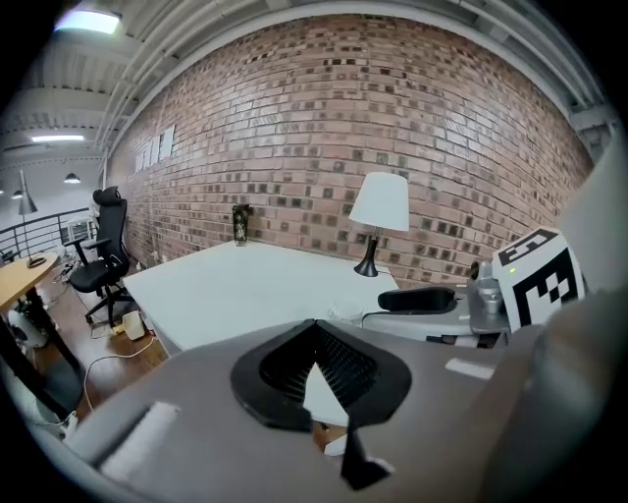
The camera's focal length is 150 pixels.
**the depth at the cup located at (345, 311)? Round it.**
22 cm

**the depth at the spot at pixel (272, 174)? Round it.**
69 cm

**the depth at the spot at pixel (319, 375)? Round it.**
18 cm

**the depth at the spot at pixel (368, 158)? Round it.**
56 cm

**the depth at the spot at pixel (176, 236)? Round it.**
102 cm

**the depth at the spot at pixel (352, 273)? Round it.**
56 cm

